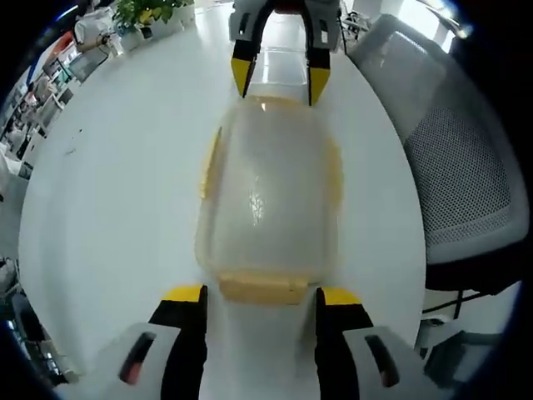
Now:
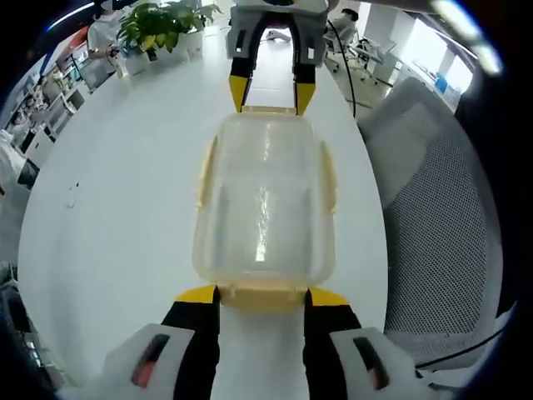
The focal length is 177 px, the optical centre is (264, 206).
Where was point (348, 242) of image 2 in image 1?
[357, 117]
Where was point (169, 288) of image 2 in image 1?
[170, 166]
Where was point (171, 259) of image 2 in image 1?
[177, 138]
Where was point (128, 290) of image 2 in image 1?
[122, 188]
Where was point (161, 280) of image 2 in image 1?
[163, 161]
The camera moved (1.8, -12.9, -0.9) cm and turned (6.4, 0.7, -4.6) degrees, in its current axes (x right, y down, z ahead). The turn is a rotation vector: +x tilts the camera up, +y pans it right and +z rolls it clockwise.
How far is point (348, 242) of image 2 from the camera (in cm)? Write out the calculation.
Same point in image 1: (357, 117)
Lens distortion: too large to triangulate
Estimated depth: about 20.3 cm
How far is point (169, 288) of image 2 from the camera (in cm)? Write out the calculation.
Same point in image 1: (170, 166)
Lens distortion: too large to triangulate
Estimated depth: about 17.2 cm
